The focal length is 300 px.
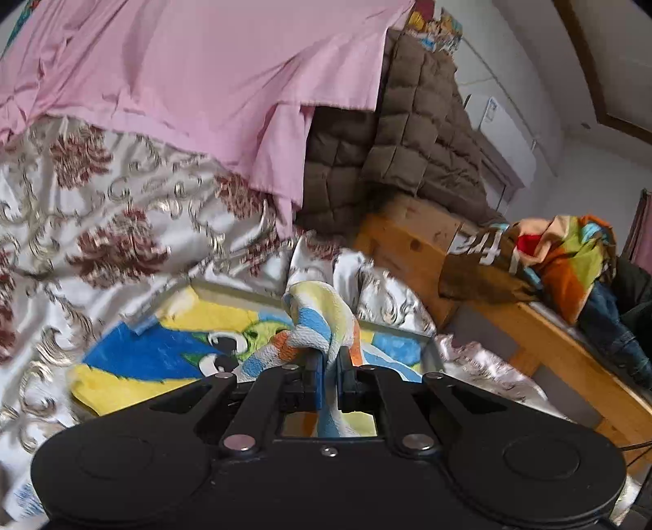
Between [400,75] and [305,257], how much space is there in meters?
0.507

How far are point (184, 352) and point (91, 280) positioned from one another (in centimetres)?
19.9

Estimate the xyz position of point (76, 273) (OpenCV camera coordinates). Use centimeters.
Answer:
(-36.0, -1.2, 32.1)

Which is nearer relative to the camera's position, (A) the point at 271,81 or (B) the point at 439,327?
(B) the point at 439,327

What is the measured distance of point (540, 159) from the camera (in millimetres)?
1912

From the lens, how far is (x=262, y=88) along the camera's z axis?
80.1 cm

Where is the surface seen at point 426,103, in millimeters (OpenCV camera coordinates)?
(220, -410, 591)

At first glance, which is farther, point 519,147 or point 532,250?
point 519,147

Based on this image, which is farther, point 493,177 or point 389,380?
point 493,177

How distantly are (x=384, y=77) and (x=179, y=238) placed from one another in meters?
0.610

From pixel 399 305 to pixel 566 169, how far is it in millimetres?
2812

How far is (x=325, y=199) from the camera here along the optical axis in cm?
69.7

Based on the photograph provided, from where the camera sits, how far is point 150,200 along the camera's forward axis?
1.443ft

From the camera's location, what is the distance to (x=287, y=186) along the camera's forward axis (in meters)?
0.670

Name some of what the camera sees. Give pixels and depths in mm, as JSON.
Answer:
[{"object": "pink sheet", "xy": [196, 69], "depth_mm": 671}, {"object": "patterned satin bedspread", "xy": [94, 245], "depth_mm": 333}, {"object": "brown quilted jacket", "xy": [399, 151], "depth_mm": 587}]

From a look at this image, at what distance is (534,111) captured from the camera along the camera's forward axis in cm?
162.9

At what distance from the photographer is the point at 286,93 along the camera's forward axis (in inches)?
25.04

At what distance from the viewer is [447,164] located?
733mm
